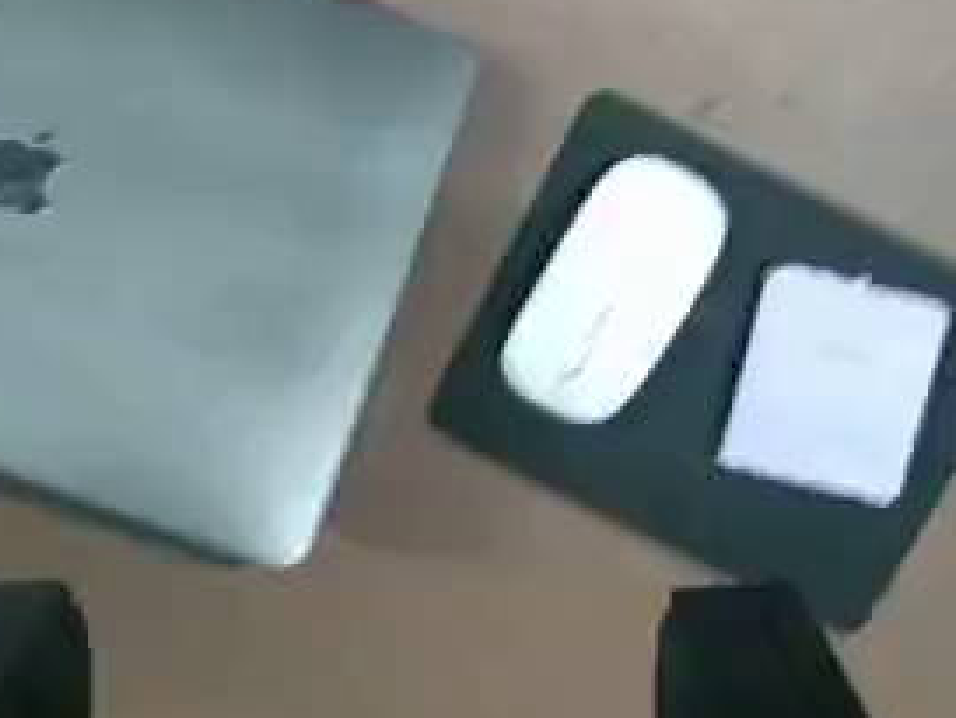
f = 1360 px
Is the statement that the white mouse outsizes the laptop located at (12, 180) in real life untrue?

yes

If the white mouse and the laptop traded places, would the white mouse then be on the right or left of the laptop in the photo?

left

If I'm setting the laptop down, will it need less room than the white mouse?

no

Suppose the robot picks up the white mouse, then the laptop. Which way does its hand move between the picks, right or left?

left

